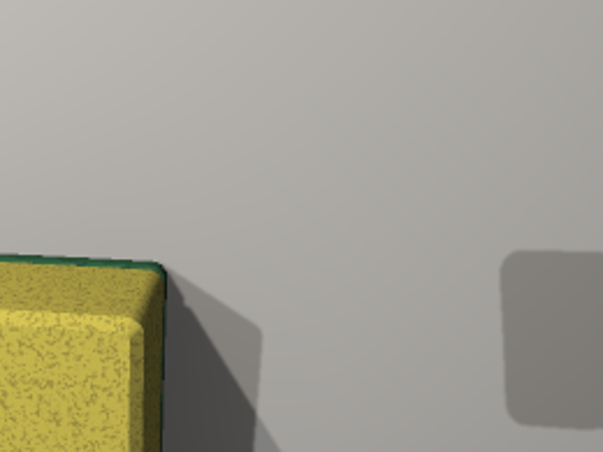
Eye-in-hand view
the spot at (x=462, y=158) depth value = 14.6 cm
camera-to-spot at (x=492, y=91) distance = 14.3 cm
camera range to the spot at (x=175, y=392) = 15.1 cm
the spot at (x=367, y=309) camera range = 15.0 cm
